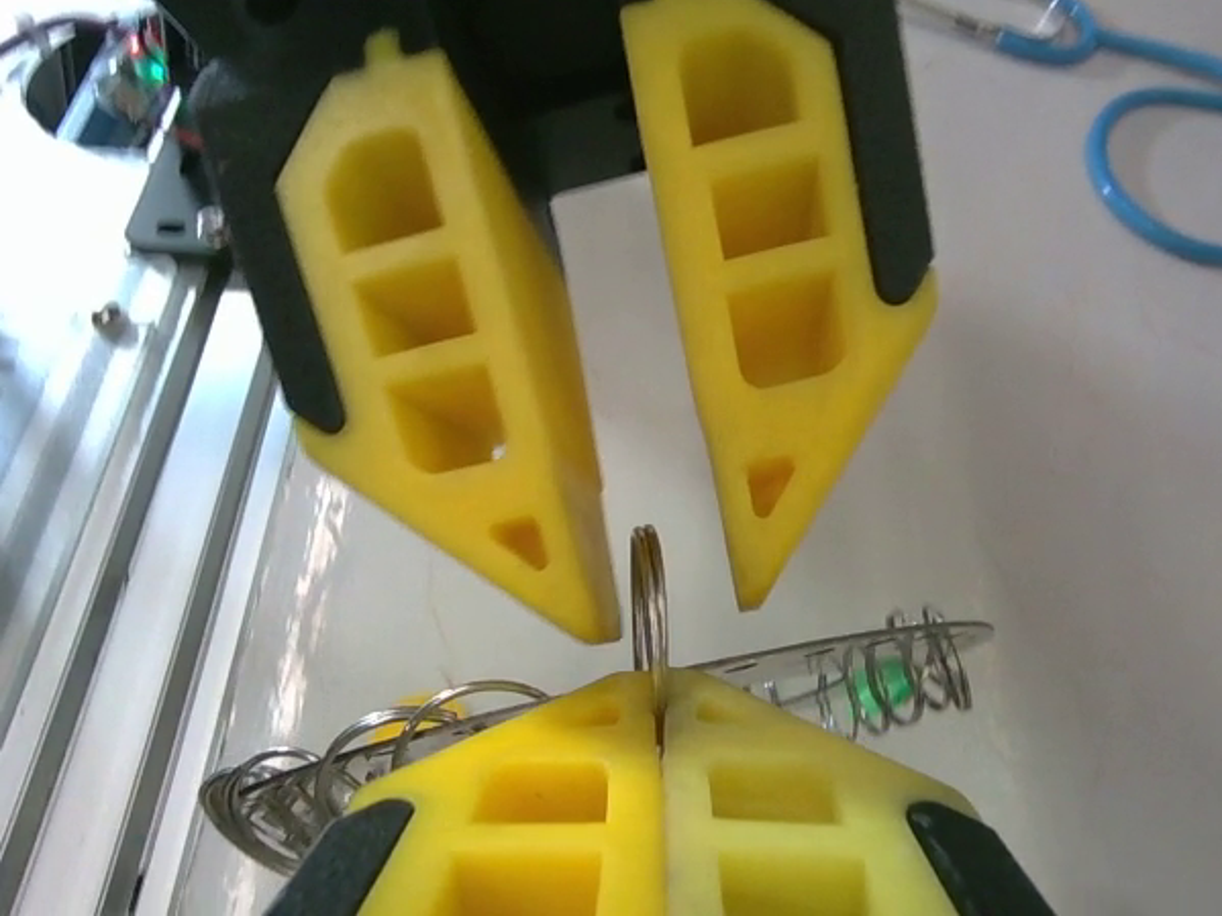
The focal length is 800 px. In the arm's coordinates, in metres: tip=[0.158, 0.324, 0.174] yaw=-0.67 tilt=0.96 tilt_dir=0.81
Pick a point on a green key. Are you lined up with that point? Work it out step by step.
Green key: at (882, 688)
Going straight down, the gripper lands at: (588, 794)
Error right in the image ≈ 0.094 m
Error up in the image ≈ 0.033 m
Image right, in the arm's axes = (cos(yaw), sin(yaw)) = (cos(-0.67), sin(-0.67)) = (0.784, -0.621)
Image up, in the arm's axes = (-sin(yaw), cos(yaw)) = (0.621, 0.784)
Move = error right * image right + error up * image up = 0.094 * (0.784, -0.621) + 0.033 * (0.621, 0.784) = (0.094, -0.033) m
Goal = tip + move = (0.158, 0.324) + (0.094, -0.033) = (0.252, 0.291) m
Distance to move = sqrt(0.094^2 + (-0.033)^2) = 0.100 m
Lined up (within 0.02 m)? 0.100 >= 0.02, so no
